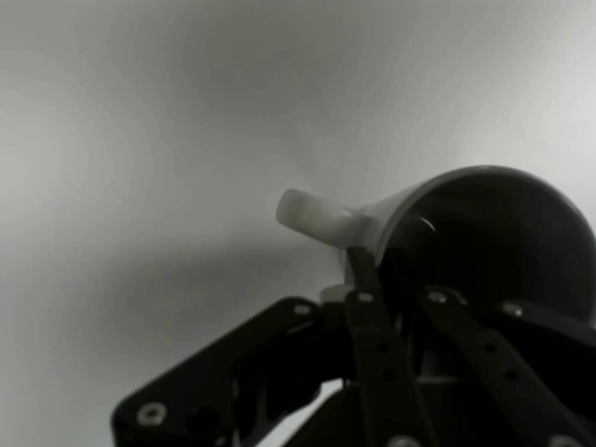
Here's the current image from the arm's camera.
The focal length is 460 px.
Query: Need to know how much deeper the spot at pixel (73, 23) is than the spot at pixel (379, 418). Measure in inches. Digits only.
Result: 8
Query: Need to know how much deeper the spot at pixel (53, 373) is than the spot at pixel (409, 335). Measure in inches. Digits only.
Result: 5
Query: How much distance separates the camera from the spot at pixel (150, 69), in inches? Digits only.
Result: 11
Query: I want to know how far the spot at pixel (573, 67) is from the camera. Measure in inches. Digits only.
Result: 11
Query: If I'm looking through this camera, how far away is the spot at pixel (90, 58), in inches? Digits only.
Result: 11
